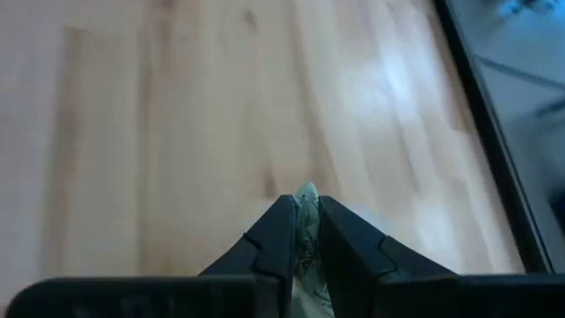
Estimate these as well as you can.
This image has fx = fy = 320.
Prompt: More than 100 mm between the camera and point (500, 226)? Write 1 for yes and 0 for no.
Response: 1

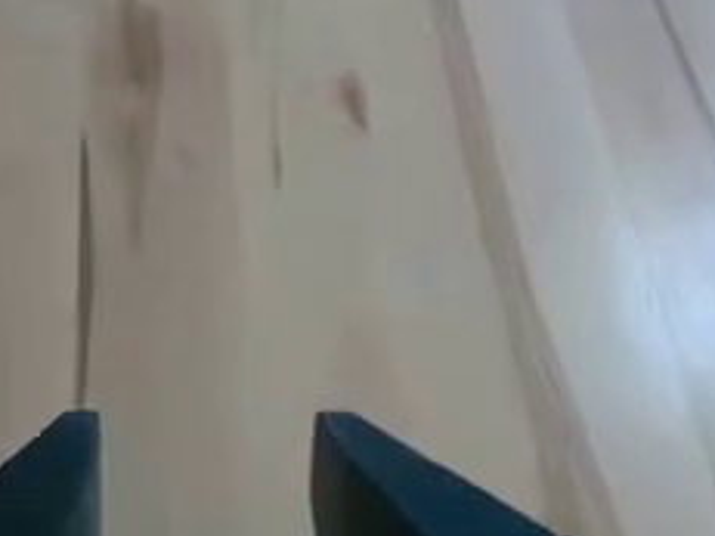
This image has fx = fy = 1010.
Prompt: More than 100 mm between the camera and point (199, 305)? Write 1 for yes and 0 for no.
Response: 1

